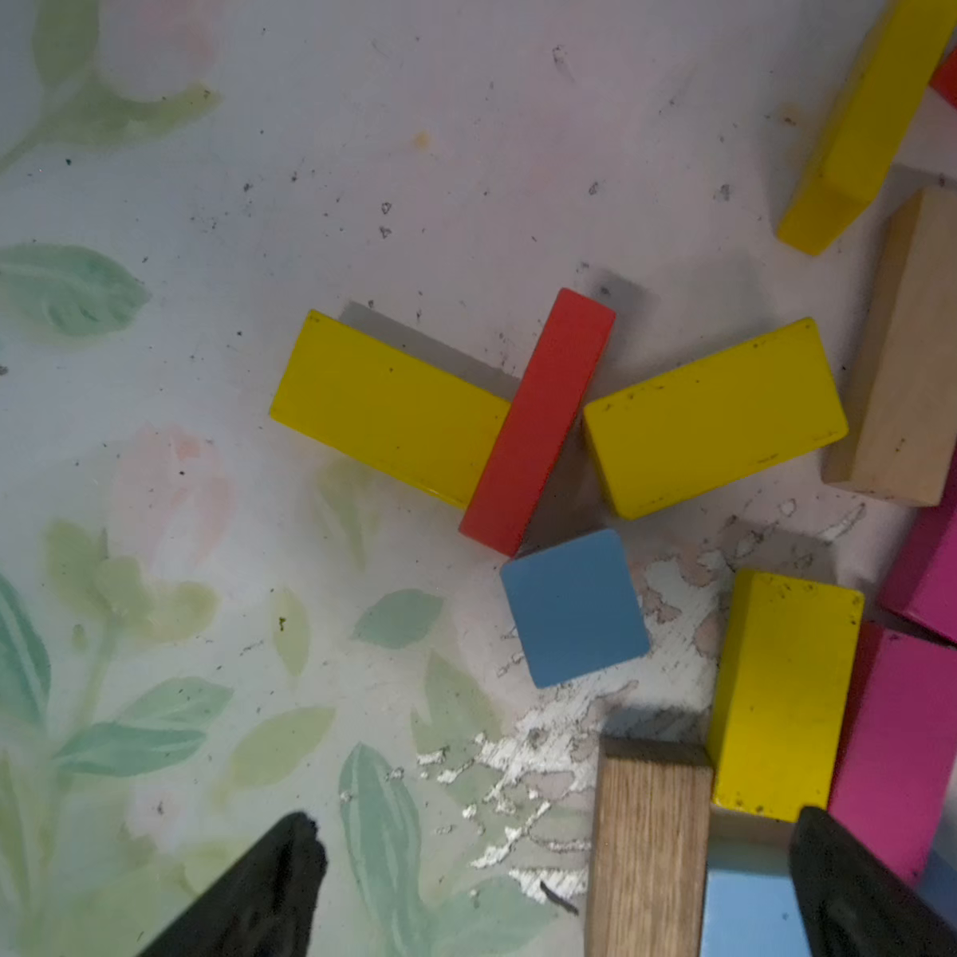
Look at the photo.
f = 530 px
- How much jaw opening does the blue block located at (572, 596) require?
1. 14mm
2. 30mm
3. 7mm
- 2
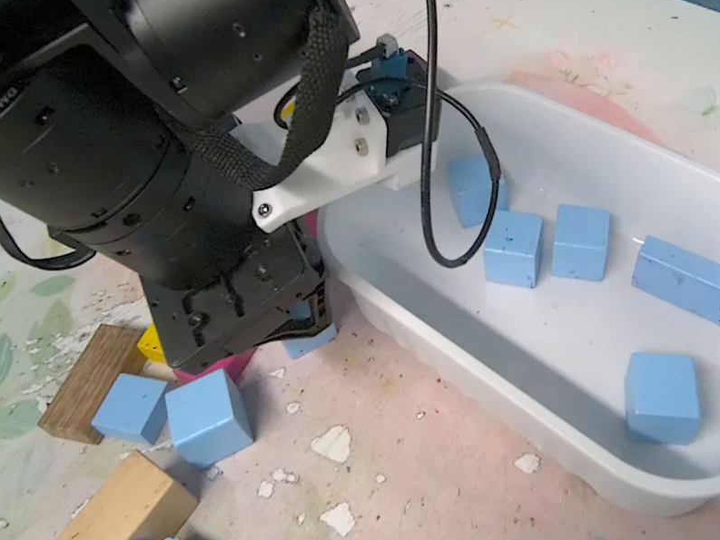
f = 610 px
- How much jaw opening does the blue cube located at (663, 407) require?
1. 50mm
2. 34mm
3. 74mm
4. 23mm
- 2
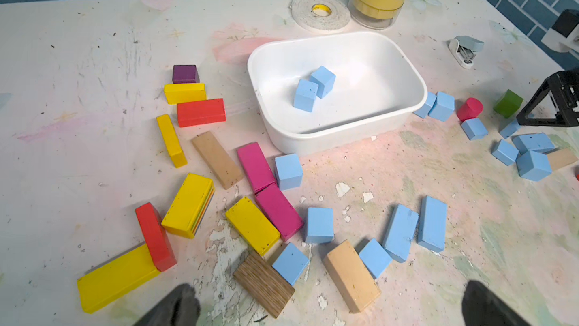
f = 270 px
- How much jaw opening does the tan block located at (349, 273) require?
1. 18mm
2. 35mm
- 2
